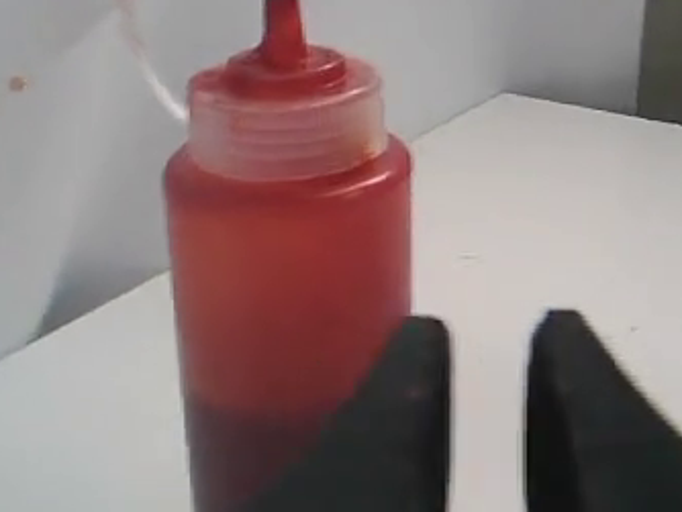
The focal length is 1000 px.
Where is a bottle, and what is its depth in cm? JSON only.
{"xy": [284, 304], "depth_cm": 27.2}
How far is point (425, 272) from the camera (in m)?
0.542
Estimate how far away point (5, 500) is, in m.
0.371
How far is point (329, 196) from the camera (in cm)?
26.7
